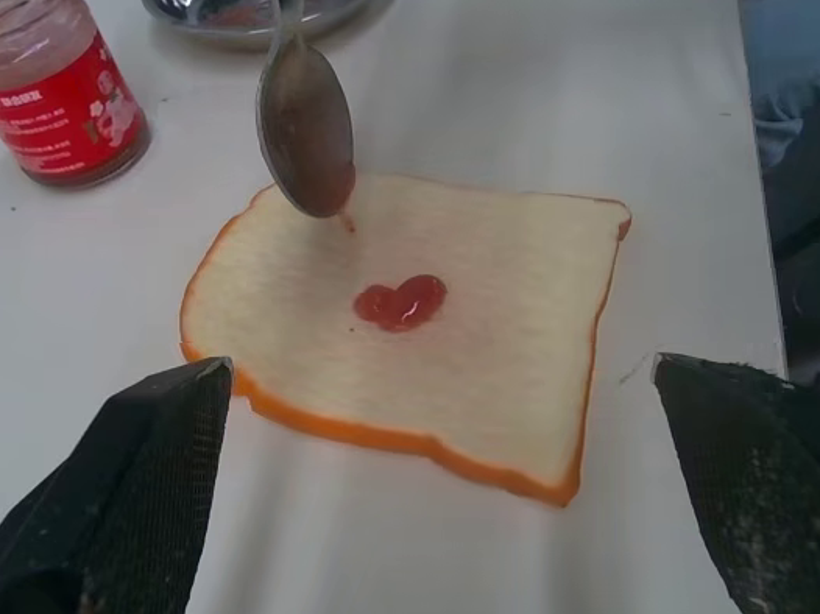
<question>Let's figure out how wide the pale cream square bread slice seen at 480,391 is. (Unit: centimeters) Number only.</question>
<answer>13.1</answer>
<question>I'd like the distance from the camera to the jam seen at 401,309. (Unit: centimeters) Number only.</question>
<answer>19.4</answer>
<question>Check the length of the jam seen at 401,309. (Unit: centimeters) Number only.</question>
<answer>2.8</answer>
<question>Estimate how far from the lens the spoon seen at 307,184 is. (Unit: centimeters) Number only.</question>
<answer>16.3</answer>
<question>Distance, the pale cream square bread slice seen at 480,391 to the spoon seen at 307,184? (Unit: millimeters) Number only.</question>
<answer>75</answer>
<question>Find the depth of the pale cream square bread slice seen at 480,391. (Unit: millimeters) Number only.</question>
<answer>174</answer>
